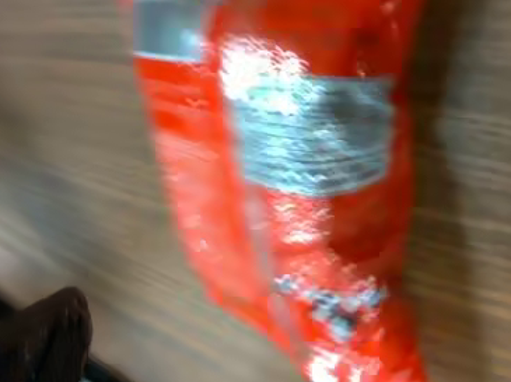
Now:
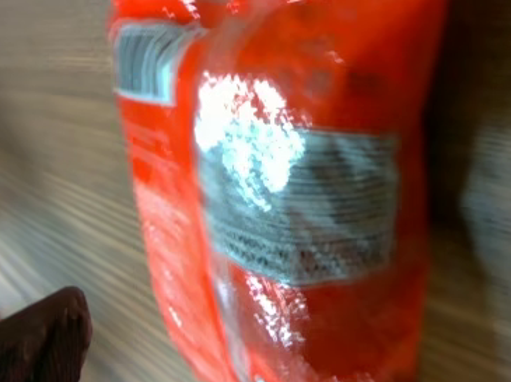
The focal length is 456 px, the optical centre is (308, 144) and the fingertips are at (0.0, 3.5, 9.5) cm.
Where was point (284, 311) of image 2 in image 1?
[309, 215]
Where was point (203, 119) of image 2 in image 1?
[230, 73]
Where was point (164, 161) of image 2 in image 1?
[190, 111]
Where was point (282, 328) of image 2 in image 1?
[306, 229]
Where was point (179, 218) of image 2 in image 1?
[206, 158]
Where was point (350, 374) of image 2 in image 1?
[360, 263]
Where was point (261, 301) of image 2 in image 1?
[287, 211]
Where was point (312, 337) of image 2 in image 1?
[331, 233]
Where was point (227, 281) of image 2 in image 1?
[255, 202]
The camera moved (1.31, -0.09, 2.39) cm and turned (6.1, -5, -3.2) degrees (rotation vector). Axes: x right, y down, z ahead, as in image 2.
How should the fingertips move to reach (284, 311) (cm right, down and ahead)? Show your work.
Same point in image 1: (309, 215)
Lens distortion: small
Without the rotation = (309, 215) rotated by (-6.1, 5, 3.2) degrees = (344, 267)
Parallax in x = 344 - 284 = 60 px
Pixels from centre = 344 - 308 = 36 px
Depth = (focal length × move right - pixels from centre × move ahead) / parallax = (456 × 1.31 - 36 × 2.39) / 60 = (597.36 - 86.04) / 60 = 511.32 / 60 = 8.5 cm
Right of the camera = (x - centre x) × depth / focal length = (284 - 308) × 8.5 / 456 = -0.4 cm
Down from the camera = (y - centre y) × depth / focal length = (311 - 144) × 8.5 / 456 = 3.1 cm
From the fingertips = (right, down, depth) - fingertips = (-0.4, 3.1, 8.5) - (0.0, 3.5, 9.5) = (-0.4, -0.4, -1.0) cm
If I closed now, would that point be between the fingertips? yes
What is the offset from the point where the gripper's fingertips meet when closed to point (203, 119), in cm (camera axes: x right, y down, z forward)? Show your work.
Same point in image 1: (230, 73)
Lens distortion: small
Without the rotation = (230, 73) rotated by (-6.1, 5, 3.2) degrees = (274, 120)
Parallax in x = 274 - 203 = 71 px
Pixels from centre = 274 - 308 = -34 px
Depth = (focal length × move right - pixels from centre × move ahead) / parallax = (456 × 1.31 - (-34) × 2.39) / 71 = (597.36 - (-81.26)) / 71 = 678.62 / 71 = 9.6 cm
Right of the camera = (x - centre x) × depth / focal length = (203 - 308) × 9.6 / 456 = -2.2 cm
Down from the camera = (y - centre y) × depth / focal length = (119 - 144) × 9.6 / 456 = -0.5 cm
From the fingertips = (right, down, depth) - fingertips = (-2.2, -0.5, 9.6) - (0.0, 3.5, 9.5) = (-2.2, -4.0, 0.1) cm
If I closed now, would that point be between the fingertips? no
